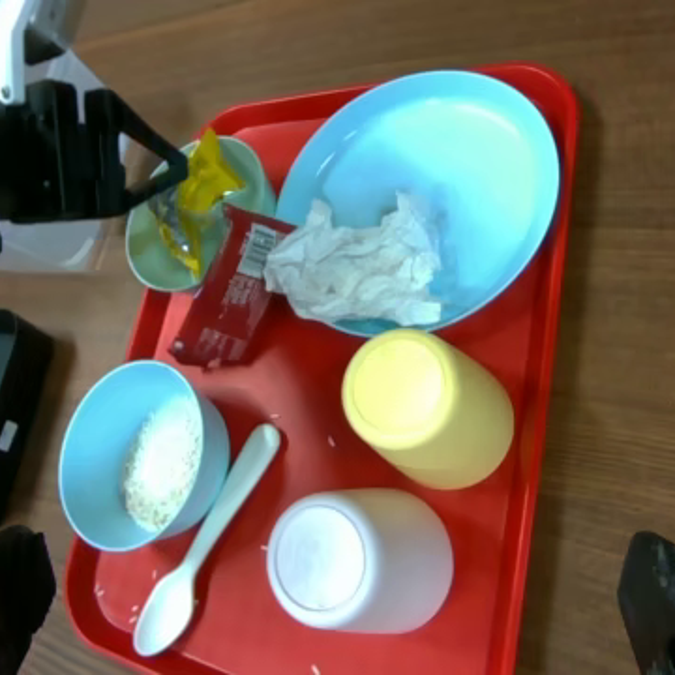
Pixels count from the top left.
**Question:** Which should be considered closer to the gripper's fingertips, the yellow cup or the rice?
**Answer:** yellow cup

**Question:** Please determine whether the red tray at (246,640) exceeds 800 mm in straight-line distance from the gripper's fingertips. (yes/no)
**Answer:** no

